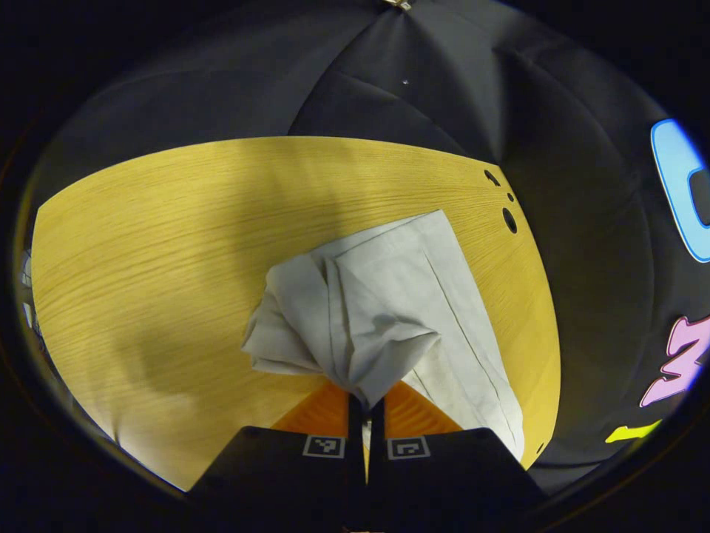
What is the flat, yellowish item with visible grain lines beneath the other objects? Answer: It is a wooden or wood-patterned surface.
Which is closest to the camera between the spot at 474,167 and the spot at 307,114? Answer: Should be the spot at 474,167.
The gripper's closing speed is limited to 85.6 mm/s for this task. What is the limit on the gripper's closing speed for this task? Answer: The gripper's closing speed is limited to 85.6 mm/s.
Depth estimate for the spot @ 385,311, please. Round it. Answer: Close to 15 cm.
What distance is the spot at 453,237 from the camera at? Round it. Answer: Depth: 23 cm.
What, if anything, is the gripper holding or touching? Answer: A white cloth.
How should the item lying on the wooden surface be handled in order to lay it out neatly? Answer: Lift a corner and smooth the folds gently.
